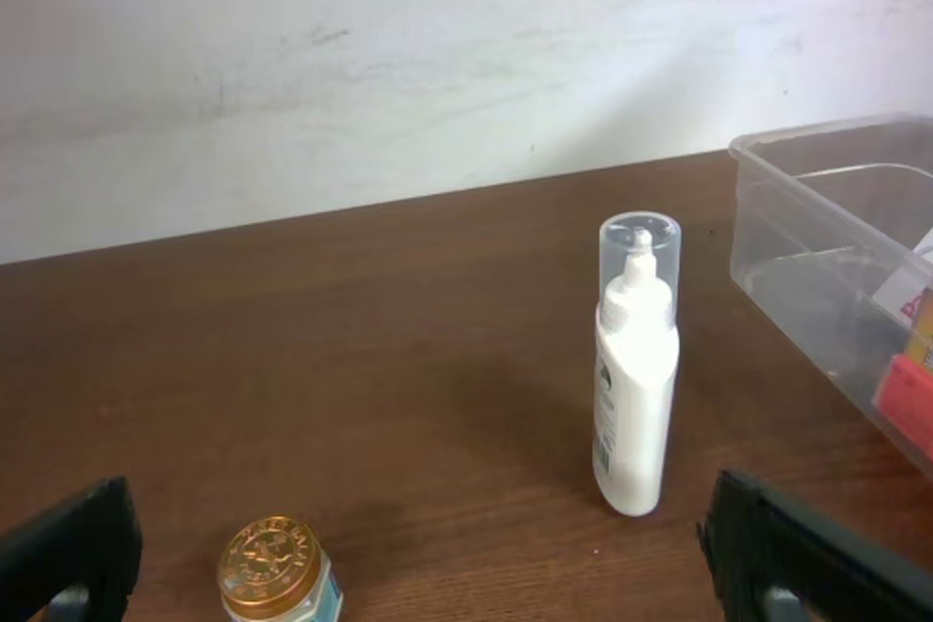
Input: How far does the TCP still need to travel forward to reach the level of the container at <850, 185>?
Output: It's 32.3 cm.
Input: The distance from the gripper fingertips to the white bottle is what?
Output: 15.4 cm in a straight line.
Input: What left-right shift would put the TCP in line with the jar?
Output: For the jar: 5.6 cm to the left.
Input: From the jaws, how far left or right is the container at <850, 185>?
Output: 29.1 cm to the right to line up with the container at <850, 185>.
Input: how far till the fingertips are even with the jar
Output: Estimated 7.9 cm.
Input: How far is the jar displaced vertically from the end effector's aim, in the end effector frame?
Output: Shift 11.7 cm down to line up.
